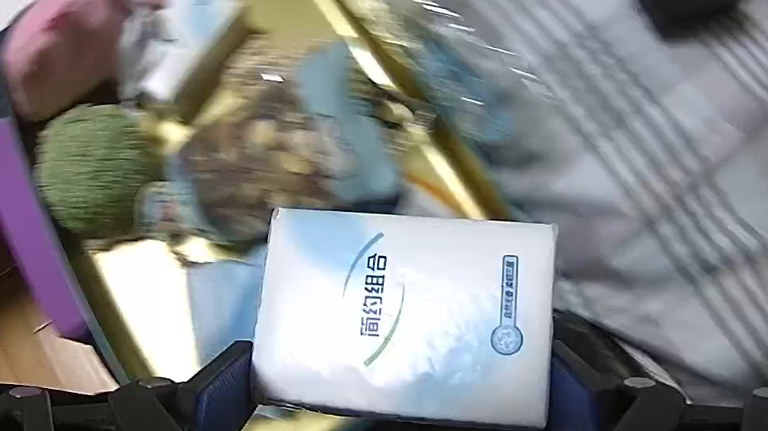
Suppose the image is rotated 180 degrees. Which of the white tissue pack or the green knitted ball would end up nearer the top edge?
the white tissue pack
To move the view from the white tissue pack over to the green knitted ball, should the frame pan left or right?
left
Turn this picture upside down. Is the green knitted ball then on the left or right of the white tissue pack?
right
